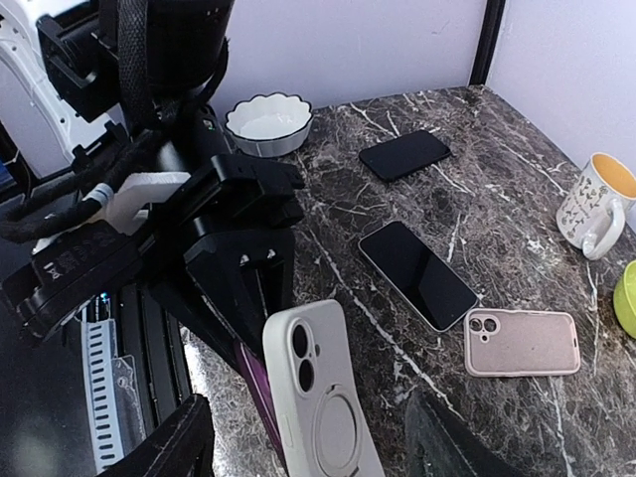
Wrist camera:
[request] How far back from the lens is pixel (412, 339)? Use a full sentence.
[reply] Pixel (412, 339) has a depth from the camera of 0.332 m.
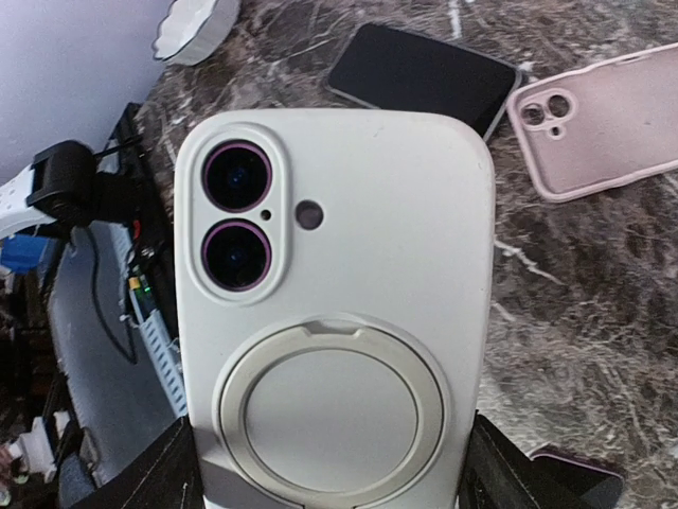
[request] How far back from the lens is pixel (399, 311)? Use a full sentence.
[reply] Pixel (399, 311) has a depth from the camera of 0.077 m.
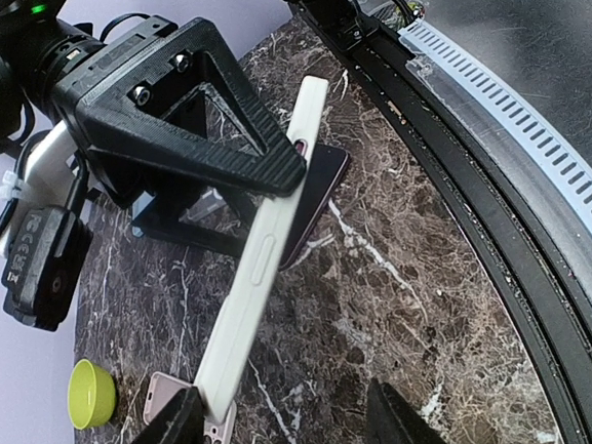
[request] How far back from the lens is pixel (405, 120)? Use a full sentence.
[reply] Pixel (405, 120) has a depth from the camera of 0.362 m.
